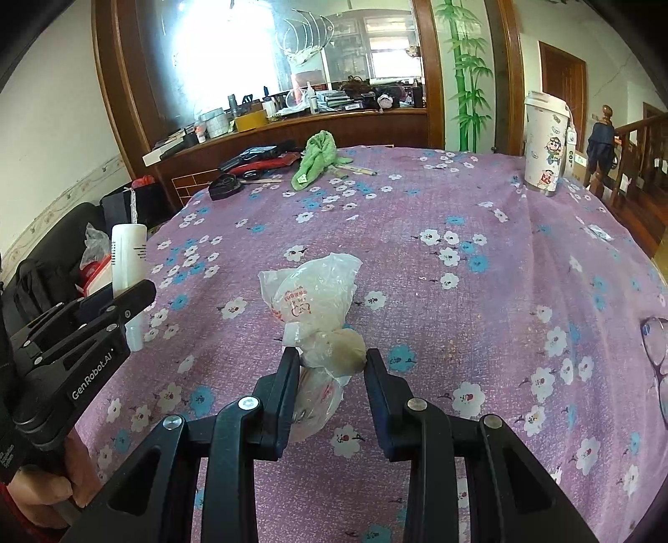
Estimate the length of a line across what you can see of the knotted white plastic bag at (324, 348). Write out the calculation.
True size ≈ 7.7 cm
Opposite edges: (308, 261), (336, 407)
Size in pixels = √((336 - 308)² + (407 - 261)²) = 149 px
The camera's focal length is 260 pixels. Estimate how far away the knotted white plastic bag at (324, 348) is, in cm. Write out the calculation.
Distance from the camera = focal length · true size / size in pixels = 260 · 7.7 / 149 = 13.4 cm
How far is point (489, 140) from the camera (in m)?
0.64
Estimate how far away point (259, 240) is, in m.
0.31
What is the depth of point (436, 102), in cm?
52.4
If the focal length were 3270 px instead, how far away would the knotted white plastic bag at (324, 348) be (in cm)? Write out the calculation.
Distance from the camera = focal length · true size / size in pixels = 3270 · 7.7 / 149 = 169.0 cm
